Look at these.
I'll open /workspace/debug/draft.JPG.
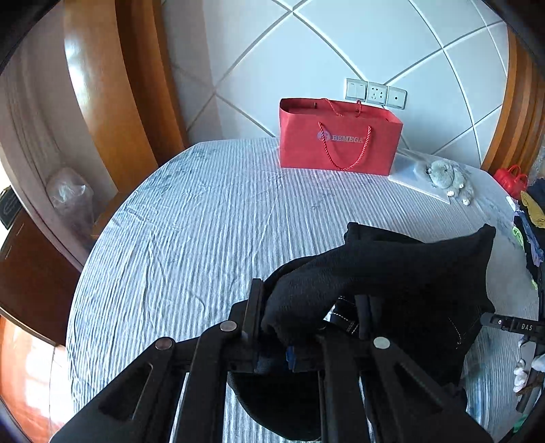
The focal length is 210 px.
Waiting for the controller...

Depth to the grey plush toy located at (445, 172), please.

about 0.385 m

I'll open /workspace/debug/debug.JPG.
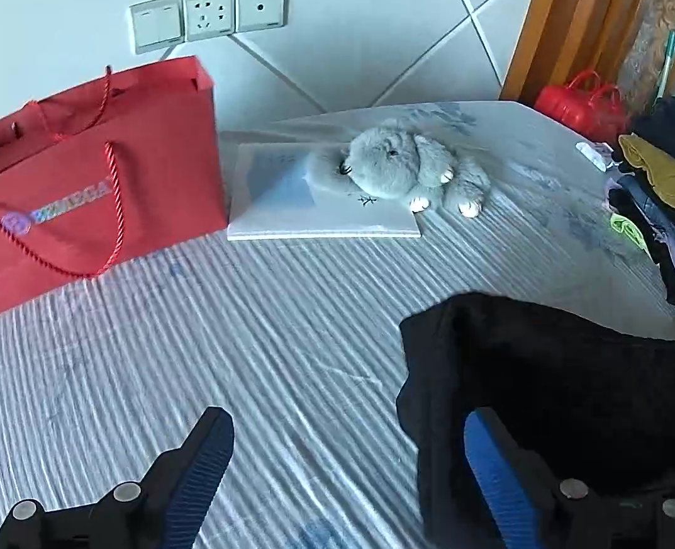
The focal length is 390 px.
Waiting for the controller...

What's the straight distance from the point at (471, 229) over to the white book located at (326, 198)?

about 0.156 m

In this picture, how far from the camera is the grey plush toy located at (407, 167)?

about 0.385 m

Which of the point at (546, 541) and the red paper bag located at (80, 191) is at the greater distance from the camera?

the red paper bag located at (80, 191)

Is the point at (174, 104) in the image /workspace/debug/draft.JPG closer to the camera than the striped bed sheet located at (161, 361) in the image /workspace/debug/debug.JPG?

no

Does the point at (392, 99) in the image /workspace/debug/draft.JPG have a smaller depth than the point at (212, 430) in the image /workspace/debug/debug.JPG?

no

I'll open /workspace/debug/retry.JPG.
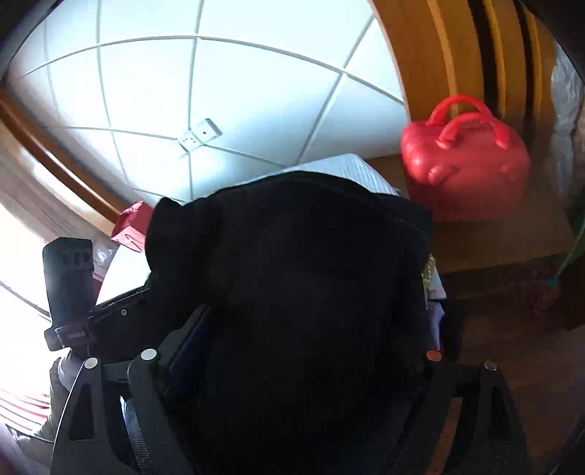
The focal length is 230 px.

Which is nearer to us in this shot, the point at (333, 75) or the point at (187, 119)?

the point at (333, 75)

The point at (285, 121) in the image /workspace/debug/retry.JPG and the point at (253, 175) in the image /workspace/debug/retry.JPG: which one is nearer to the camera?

the point at (285, 121) in the image /workspace/debug/retry.JPG

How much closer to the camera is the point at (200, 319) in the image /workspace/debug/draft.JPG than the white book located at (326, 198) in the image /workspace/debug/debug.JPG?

0.130 m

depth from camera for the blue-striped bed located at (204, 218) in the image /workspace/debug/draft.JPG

about 0.395 m

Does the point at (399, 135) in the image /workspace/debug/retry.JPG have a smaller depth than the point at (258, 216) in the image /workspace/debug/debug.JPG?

no

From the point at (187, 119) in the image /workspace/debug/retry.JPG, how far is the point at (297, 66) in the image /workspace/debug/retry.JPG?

about 0.407 m

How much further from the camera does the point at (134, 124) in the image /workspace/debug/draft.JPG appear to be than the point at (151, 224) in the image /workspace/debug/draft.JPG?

about 0.177 m

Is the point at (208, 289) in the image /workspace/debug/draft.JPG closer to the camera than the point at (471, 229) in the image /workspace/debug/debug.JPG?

yes

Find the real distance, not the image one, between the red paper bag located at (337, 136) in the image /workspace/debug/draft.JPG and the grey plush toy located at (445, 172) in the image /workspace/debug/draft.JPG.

about 0.315 m

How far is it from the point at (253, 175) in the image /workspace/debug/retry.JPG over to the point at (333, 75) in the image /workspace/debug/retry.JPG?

about 0.487 m

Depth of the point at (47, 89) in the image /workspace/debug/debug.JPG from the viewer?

about 0.435 m

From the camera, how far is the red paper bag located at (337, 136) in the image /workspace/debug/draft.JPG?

about 0.389 m

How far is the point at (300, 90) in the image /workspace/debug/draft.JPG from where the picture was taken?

about 0.629 m

